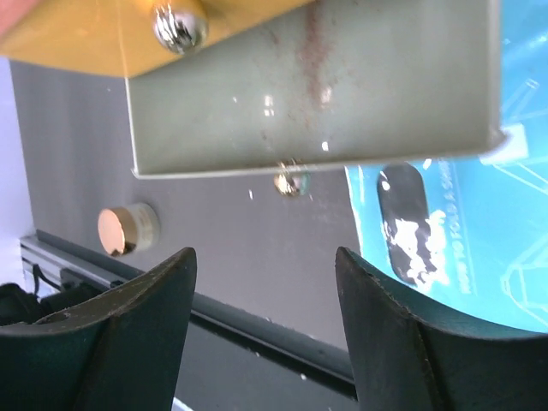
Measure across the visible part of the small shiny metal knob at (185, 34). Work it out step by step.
Real span ≈ 2.0 cm
Edge pixels: (154, 24), (204, 40)
Span in the image = √((204 − 154)² + (40 − 24)²) = 52 px
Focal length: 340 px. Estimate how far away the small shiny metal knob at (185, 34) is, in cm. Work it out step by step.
Distance from the camera = focal length × real span ÷ span in the image = 340 × 2.0 ÷ 52 = 13.1 cm
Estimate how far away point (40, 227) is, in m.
0.624
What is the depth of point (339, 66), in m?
0.213
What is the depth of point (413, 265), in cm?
22.7
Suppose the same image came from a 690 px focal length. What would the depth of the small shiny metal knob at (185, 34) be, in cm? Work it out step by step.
Distance from the camera = focal length × real span ÷ span in the image = 690 × 2.0 ÷ 52 = 26.5 cm
